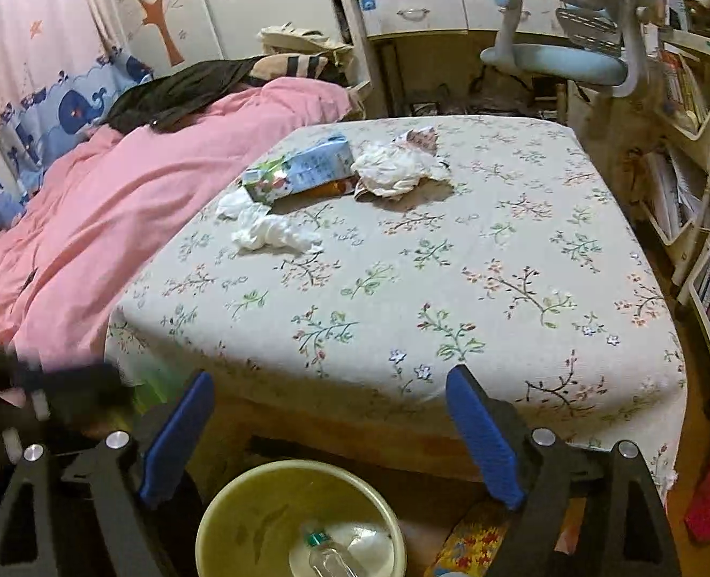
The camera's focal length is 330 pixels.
**Question:** dist the spot at pixel (593, 190) to the bin at pixel (300, 530)? Write 'absent' for anything that's not in the picture.
**Answer:** ~58.7 cm.

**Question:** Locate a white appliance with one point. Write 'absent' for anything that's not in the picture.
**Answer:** absent

**Question:** Say the depth of the spot at pixel (268, 16).
**Answer:** ~101.0 cm.

